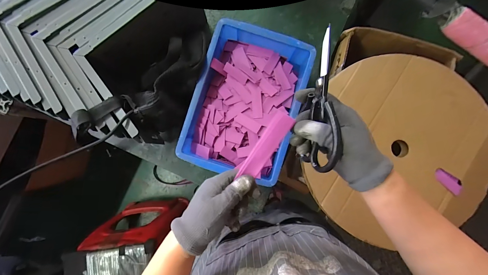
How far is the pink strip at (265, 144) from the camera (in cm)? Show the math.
Endpoints: (283, 112), (235, 179)
Physical size ≈ 11.1 cm
Size in the image = √((283 - 235)² + (179 - 112)²) = 82 px
Focal length ≈ 230 px
Distance from the camera = focal length · physical size / size in the image = 230 · 11.1 / 82 = 31.1 cm
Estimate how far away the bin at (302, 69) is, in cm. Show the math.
Endpoints: (266, 29), (220, 173)
Physical size ≈ 32.2 cm
Size in the image = √((266 - 220)² + (173 - 29)²) = 151 px
Distance from the camera = focal length · physical size / size in the image = 230 · 32.2 / 151 = 49.0 cm
